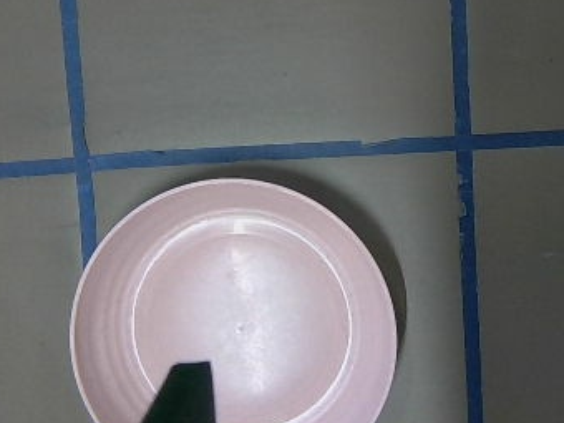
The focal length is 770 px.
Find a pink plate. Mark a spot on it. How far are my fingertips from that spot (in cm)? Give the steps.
Where the fingertips would meet: pixel (444, 375), depth ≈ 16.0 cm
Pink plate: pixel (233, 329), depth ≈ 49.9 cm
Ahead = object depth - fingertip depth = 49.9 - 16.0 = 33.9 cm
Right of the fingertips ≈ -11.0 cm
Down from the fingertips ≈ 9.2 cm
Distance = sqrt(ahead^2 + right^2 + down^2) = sqrt(33.9^2 + (-11.0)^2 + 9.2^2) = 36.8 cm
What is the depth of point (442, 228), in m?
0.49
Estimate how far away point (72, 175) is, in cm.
49.6
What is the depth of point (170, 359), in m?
0.50
